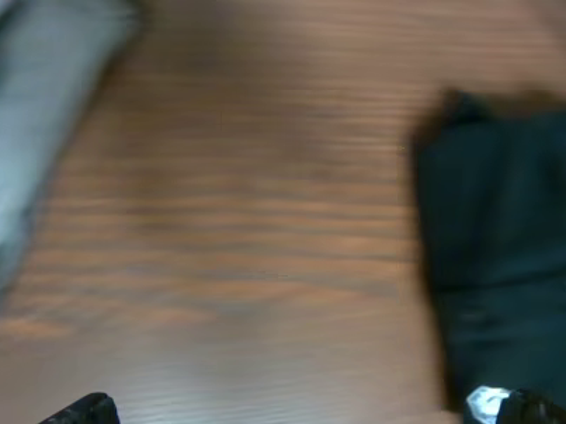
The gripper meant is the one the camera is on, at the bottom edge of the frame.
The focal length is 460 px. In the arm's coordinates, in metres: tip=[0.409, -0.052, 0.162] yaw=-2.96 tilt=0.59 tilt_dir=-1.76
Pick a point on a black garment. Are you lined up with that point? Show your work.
Black garment: pixel (556, 191)
Spot straight below the gripper: (235, 335)
Error right in the picture ~ 0.180 m
Error up in the picture ~ 0.086 m
Picture right, in the arm's axes = (cos(yaw), sin(yaw)) = (cos(-2.96), sin(-2.96)) = (-0.984, -0.181)
Picture up, in the arm's axes = (-sin(yaw), cos(yaw)) = (0.181, -0.984)
Move = error right * picture right + error up * picture up = 0.180 * (-0.984, -0.181) + 0.086 * (0.181, -0.984) = (-0.162, -0.117) m
Target = tip + move = (0.409, -0.052) + (-0.162, -0.117) = (0.247, -0.169) m
Distance to move = sqrt((-0.162)**2 + (-0.117)**2) = 0.200 m
Lined up (within 0.02 m)? 0.200 >= 0.02, so no
